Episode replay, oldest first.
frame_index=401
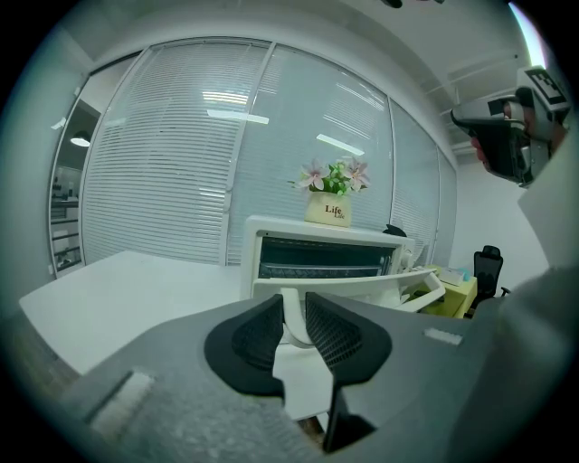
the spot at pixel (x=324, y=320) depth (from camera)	3.2 inches
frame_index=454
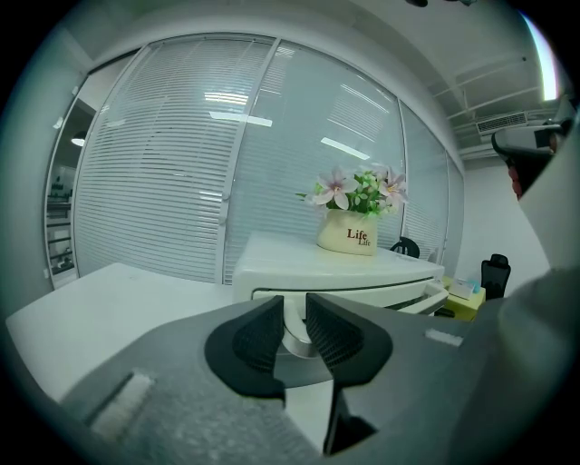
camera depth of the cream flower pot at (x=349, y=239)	9.1 inches
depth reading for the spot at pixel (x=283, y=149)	21.9 inches
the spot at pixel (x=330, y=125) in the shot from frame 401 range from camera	27.2 inches
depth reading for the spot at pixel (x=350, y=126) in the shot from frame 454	25.0 inches
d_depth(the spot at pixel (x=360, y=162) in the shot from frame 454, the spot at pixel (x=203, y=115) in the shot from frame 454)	8.4 inches
